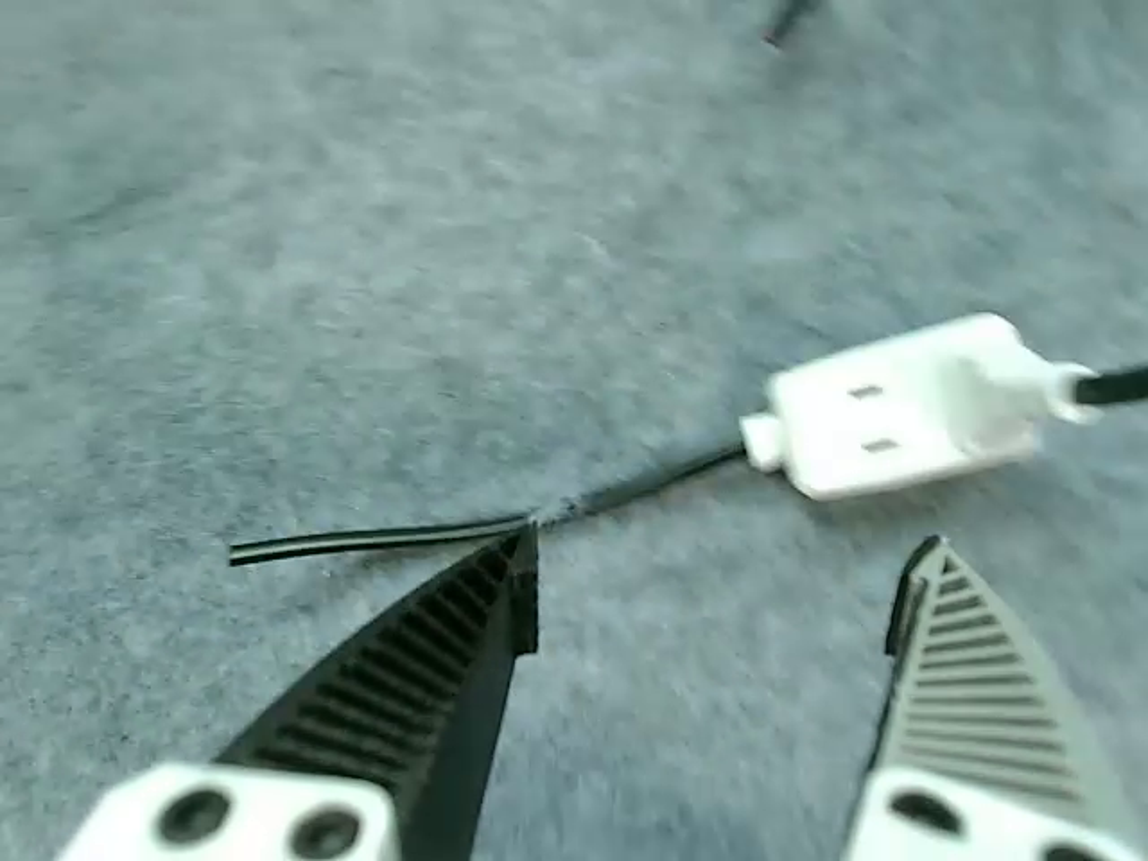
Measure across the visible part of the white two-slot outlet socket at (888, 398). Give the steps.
Physical size ≈ 3.0 cm
Edge pixels: (875, 345), (911, 484)
Apparent size = √((911 - 875)² + (484 - 345)²) = 144 px
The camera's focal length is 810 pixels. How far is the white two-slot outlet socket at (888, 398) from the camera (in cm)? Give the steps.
Distance = focal length × physical size / apparent size = 810 × 3.0 / 144 = 16.9 cm
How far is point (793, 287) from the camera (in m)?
0.185
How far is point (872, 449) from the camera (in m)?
0.170
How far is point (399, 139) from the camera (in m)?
0.195
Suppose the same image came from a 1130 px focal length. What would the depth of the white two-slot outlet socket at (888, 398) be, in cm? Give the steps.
Distance = focal length × physical size / apparent size = 1130 × 3.0 / 144 = 23.5 cm
